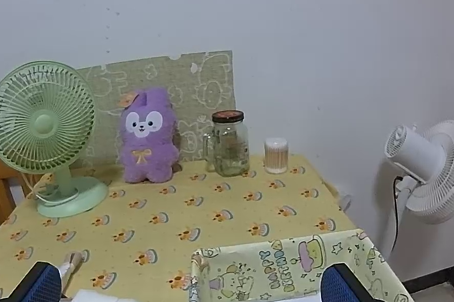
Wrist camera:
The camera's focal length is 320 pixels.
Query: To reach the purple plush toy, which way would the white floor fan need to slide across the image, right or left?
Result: left
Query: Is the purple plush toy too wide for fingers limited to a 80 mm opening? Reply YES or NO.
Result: YES
